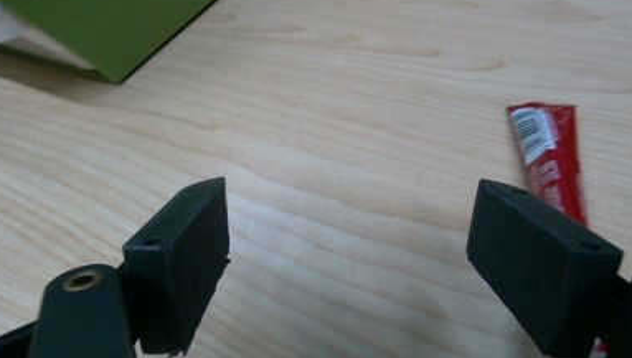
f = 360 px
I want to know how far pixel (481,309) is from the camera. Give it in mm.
approx. 115 millimetres

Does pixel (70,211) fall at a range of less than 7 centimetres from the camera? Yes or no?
no

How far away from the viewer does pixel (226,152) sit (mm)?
approx. 164 millimetres

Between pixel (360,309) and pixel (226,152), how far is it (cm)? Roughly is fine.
approx. 9 centimetres

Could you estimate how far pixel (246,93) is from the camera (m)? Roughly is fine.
approx. 0.19 metres

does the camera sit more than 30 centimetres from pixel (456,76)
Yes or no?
no

